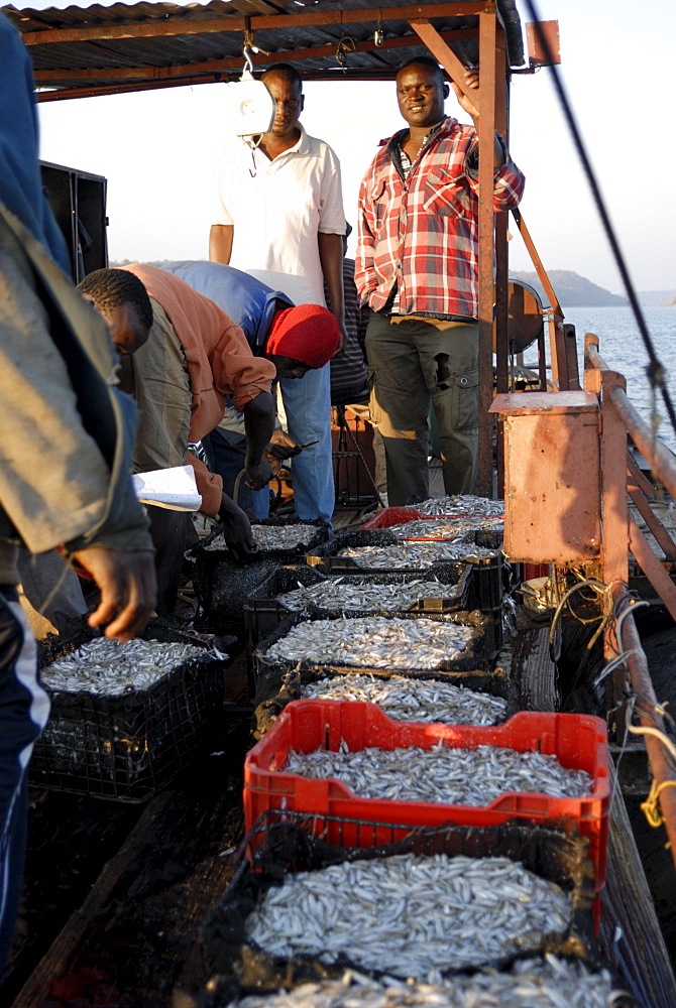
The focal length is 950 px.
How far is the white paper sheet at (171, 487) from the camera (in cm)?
369.5
